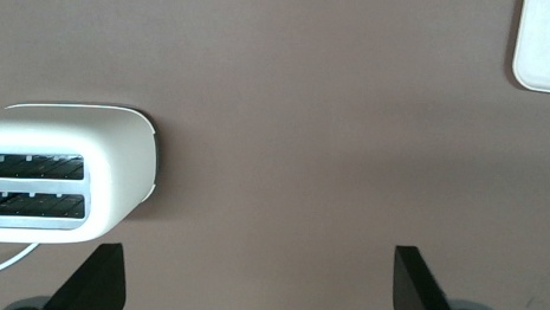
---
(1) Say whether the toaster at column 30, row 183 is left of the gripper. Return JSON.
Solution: {"value": true}
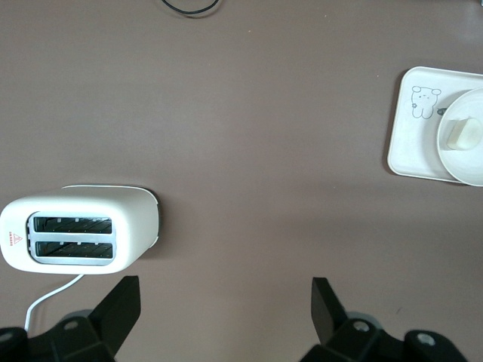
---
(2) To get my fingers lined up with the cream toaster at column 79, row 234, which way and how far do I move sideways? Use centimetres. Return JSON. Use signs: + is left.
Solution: {"left_cm": 27.1}
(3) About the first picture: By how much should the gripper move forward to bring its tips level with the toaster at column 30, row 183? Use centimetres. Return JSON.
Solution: {"value_cm": 33.7}
